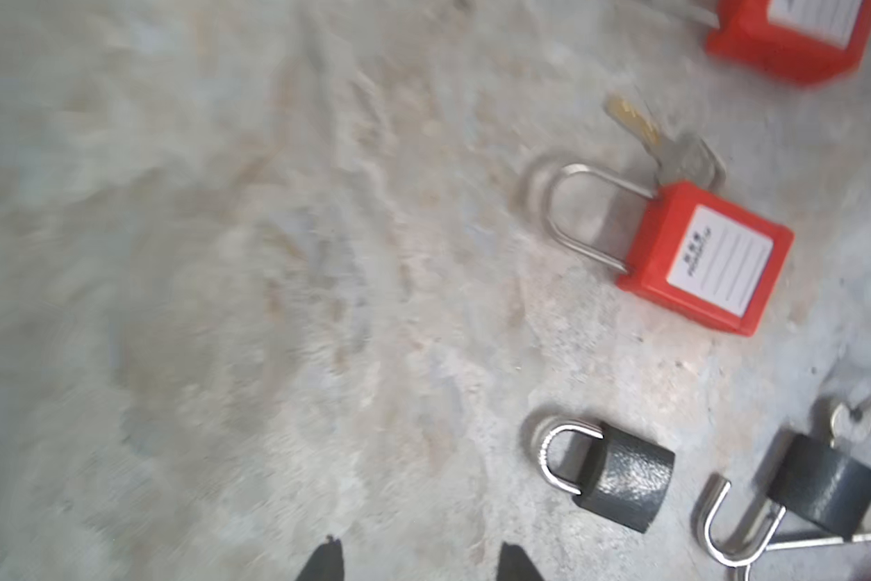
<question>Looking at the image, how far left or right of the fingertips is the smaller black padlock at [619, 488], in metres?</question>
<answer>0.078 to the right</answer>
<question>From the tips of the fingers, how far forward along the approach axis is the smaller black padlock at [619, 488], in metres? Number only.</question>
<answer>0.064</answer>
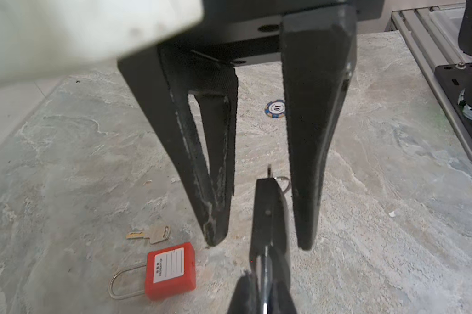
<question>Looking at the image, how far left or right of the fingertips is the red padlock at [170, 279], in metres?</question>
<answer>0.078 to the left</answer>
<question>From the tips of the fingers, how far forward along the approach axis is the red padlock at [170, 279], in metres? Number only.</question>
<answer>0.139</answer>
